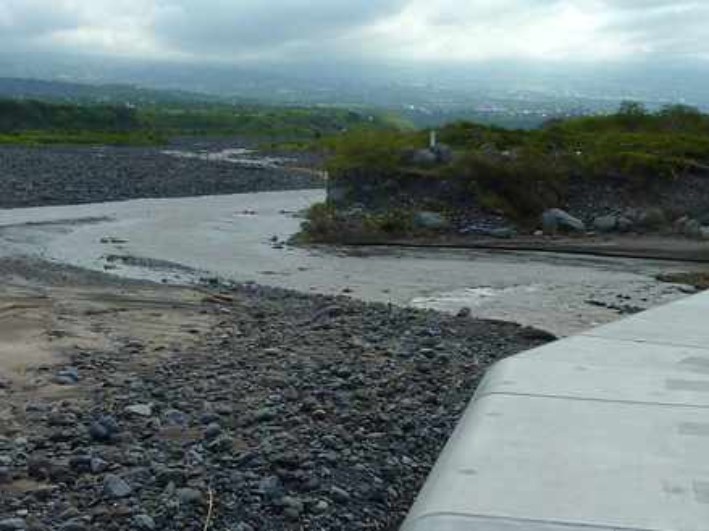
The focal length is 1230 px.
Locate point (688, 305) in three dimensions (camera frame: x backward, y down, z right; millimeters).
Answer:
(-8100, 265, 2192)

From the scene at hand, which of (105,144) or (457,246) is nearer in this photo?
(457,246)

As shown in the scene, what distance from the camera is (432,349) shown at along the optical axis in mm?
10643

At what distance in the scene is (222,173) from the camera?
42.0 m

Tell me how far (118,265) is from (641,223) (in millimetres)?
10652

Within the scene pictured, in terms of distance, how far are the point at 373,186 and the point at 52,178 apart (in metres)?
13.7

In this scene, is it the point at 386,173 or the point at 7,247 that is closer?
the point at 7,247

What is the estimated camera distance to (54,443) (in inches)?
275

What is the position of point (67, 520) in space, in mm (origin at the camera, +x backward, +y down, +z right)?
(-5701, 1193, -1344)

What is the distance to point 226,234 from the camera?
23.3 metres

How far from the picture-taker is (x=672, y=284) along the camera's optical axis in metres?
16.7

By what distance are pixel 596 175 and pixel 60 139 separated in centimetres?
4552

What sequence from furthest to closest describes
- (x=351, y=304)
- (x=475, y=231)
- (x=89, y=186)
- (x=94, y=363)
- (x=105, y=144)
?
1. (x=105, y=144)
2. (x=89, y=186)
3. (x=475, y=231)
4. (x=351, y=304)
5. (x=94, y=363)

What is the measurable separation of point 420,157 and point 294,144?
4823 centimetres

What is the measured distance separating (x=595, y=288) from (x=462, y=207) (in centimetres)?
813

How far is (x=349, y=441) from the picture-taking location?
23.9ft

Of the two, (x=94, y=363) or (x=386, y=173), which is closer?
(x=94, y=363)

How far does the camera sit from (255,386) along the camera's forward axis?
8728mm

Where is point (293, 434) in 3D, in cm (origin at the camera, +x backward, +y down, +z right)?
(-734, 102, -37)

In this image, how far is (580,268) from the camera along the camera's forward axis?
18647mm

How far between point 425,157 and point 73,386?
1840cm

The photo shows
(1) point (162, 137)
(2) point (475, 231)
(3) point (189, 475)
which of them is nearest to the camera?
(3) point (189, 475)

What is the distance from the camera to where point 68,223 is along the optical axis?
24.1 meters
